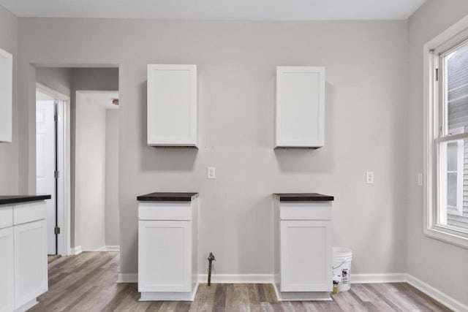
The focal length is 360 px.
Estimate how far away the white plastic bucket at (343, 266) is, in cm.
315.4
